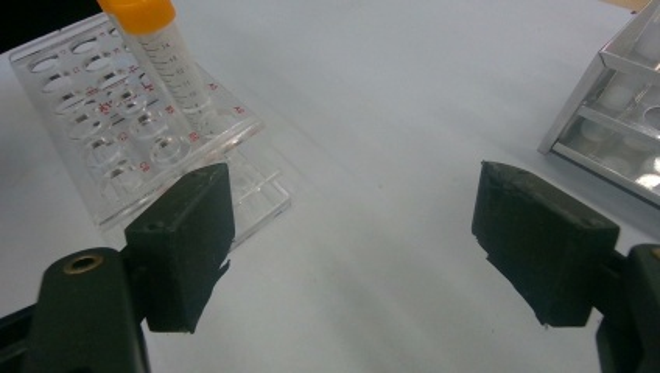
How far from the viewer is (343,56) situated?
0.289 m

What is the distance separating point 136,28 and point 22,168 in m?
0.202

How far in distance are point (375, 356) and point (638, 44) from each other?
0.614ft

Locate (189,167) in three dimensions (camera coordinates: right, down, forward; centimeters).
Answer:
(-5.8, -0.8, 14.0)

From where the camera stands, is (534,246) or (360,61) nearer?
(534,246)

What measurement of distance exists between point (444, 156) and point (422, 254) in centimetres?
7.2

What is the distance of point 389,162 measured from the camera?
222 millimetres

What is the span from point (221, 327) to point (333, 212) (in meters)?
0.087

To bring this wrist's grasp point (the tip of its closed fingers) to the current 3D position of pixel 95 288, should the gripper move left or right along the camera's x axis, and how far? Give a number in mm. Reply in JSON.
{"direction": "left", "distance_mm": 49}

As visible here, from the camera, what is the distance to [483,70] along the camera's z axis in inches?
10.41

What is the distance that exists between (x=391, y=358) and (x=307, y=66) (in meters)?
0.228

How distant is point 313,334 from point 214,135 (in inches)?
4.18

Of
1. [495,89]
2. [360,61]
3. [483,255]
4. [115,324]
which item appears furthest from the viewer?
[360,61]

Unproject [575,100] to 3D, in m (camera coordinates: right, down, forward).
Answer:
(0.131, -0.046, 0.180)

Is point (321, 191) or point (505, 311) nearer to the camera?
point (505, 311)

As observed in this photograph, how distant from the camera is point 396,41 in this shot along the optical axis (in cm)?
29.6

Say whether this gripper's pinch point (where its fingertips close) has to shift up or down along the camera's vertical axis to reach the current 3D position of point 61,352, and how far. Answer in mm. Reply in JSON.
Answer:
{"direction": "down", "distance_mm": 16}

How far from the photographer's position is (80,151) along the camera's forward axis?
157 mm

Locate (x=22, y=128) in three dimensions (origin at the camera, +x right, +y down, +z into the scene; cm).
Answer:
(-24.7, -4.7, 27.1)

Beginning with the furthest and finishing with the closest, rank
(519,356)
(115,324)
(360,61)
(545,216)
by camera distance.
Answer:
1. (360,61)
2. (519,356)
3. (545,216)
4. (115,324)

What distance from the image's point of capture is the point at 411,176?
0.702 ft

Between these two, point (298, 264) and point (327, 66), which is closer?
point (298, 264)

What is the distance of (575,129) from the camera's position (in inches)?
7.61

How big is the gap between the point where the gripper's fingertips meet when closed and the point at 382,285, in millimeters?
81

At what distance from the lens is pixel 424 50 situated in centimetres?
28.5

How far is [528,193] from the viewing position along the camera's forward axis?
78 mm

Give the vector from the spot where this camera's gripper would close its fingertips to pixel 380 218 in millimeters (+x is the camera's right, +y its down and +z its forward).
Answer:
(21, 12, 87)
